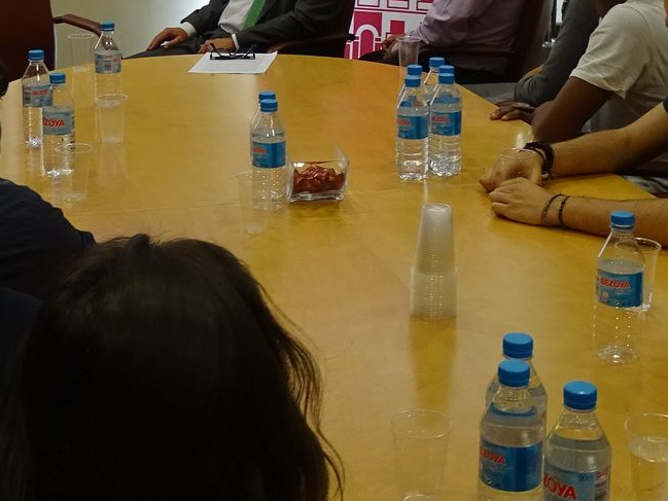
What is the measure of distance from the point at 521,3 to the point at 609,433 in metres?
3.16

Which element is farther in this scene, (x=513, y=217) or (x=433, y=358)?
(x=513, y=217)

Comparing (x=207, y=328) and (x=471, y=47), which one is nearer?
(x=207, y=328)

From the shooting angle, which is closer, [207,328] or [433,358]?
[207,328]

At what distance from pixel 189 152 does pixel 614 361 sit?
1473 millimetres

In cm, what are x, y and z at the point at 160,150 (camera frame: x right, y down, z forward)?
(-40, -23, 340)

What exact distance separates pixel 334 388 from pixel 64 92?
5.81ft

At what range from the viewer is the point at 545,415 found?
1745 mm

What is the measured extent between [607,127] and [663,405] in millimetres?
1909

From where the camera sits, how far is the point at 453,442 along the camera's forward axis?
1.93m

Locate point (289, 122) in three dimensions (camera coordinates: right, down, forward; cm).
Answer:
(-11, -32, 364)

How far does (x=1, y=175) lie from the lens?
3.14 m

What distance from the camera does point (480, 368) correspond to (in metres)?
2.15

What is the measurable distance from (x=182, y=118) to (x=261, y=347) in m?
2.72

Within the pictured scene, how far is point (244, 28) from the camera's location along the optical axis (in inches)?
208

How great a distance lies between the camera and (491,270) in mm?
2574

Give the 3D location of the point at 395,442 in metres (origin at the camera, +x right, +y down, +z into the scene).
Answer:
(0.07, 0.23, 1.78)

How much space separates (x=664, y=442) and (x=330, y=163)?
1.45m

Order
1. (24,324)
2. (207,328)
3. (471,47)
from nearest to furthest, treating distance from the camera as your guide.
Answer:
(207,328), (24,324), (471,47)

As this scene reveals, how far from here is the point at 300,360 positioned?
113 centimetres

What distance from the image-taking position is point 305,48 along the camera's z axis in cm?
527

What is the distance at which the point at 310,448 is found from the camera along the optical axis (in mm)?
1081

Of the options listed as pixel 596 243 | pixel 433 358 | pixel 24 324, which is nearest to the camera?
pixel 24 324
